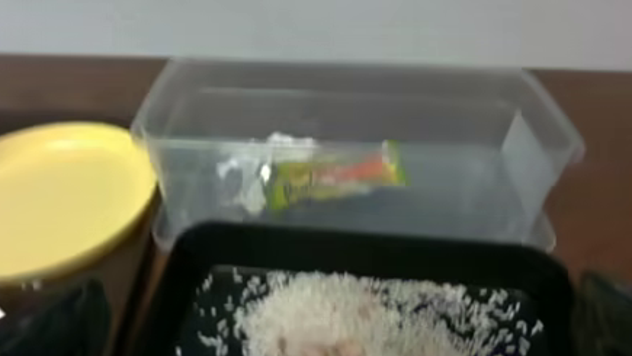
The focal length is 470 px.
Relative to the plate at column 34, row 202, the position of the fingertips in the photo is lower.
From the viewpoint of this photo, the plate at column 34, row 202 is 0.40 meters away.
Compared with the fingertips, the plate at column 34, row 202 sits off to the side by 0.25 meters left.
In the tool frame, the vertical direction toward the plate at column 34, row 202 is down.
